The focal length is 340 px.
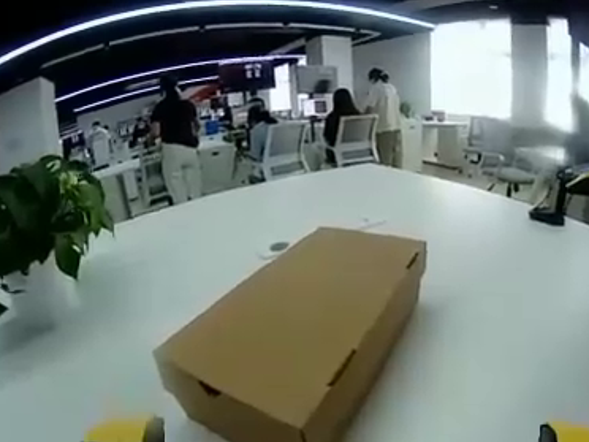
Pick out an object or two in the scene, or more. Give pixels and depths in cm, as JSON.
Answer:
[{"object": "closed shoe box", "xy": [293, 341], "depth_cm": 25.2}]

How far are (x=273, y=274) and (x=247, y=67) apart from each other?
3.30 m

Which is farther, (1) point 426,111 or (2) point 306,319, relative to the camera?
(1) point 426,111

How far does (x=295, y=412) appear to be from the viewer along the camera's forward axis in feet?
0.60

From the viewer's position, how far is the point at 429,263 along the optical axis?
524 mm

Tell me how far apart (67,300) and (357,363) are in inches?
23.80

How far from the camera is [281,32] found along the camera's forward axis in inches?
216.22

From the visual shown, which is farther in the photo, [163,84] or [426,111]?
[426,111]

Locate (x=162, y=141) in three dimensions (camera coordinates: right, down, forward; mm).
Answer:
(-1134, -692, 2637)

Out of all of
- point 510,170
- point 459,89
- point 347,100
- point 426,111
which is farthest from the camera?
point 426,111

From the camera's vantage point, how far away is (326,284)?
1.075 ft

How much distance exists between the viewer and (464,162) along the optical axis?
4152mm

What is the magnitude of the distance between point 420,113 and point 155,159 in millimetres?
4137

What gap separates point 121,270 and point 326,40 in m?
6.24

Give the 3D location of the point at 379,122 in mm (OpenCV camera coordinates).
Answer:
(865, -1070, 3390)

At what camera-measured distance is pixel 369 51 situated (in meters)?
5.81

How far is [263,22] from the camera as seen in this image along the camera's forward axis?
15.704ft

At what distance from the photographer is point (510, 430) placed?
0.21 m
